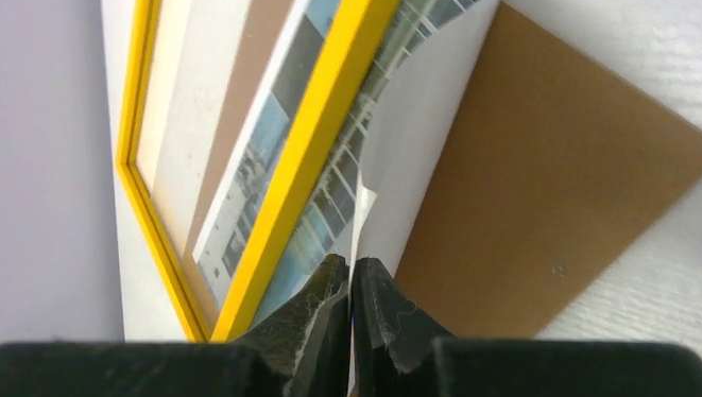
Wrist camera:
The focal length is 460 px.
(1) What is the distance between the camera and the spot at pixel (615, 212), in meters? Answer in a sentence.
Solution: The spot at pixel (615, 212) appears at a camera distance of 0.176 meters.
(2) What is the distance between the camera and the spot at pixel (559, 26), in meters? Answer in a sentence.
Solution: The spot at pixel (559, 26) appears at a camera distance of 0.186 meters.
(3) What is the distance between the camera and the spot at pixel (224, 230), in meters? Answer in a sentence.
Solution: The spot at pixel (224, 230) appears at a camera distance of 0.438 meters.
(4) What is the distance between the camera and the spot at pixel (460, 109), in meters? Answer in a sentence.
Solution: The spot at pixel (460, 109) appears at a camera distance of 0.225 meters.
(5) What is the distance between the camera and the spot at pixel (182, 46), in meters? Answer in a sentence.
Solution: The spot at pixel (182, 46) appears at a camera distance of 0.459 meters.
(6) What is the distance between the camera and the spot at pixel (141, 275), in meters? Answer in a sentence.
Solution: The spot at pixel (141, 275) appears at a camera distance of 0.665 meters.
